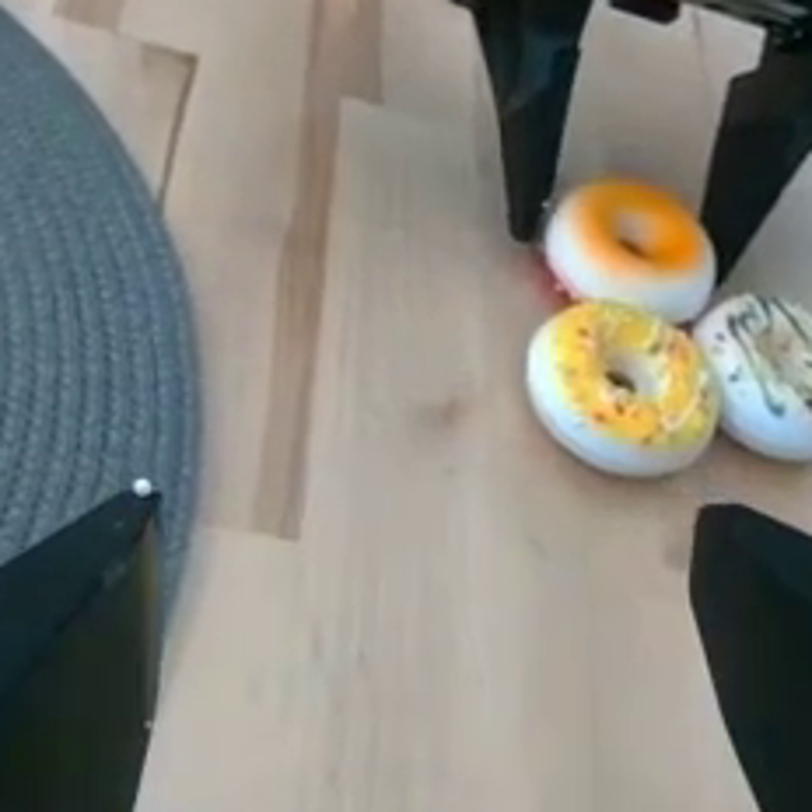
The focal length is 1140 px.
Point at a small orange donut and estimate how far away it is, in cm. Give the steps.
Position in the image: (624, 236)
Edges: (547, 226), (714, 265)
Size in pixels = √((714 - 547)² + (265 - 226)²) = 171 px
True size ≈ 4.7 cm
Depth = focal length × true size / size in pixels = 1140 × 4.7 / 171 = 31.3 cm
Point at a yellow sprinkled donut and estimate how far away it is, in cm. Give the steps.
Position in the image: (624, 393)
Edges: (530, 388), (715, 388)
Size in pixels = 715 - 530 = 185 px
True size ≈ 4.6 cm
Depth = focal length × true size / size in pixels = 1140 × 4.6 / 185 = 28.3 cm
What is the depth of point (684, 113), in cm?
39.2
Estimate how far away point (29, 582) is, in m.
0.083
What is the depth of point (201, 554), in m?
0.232
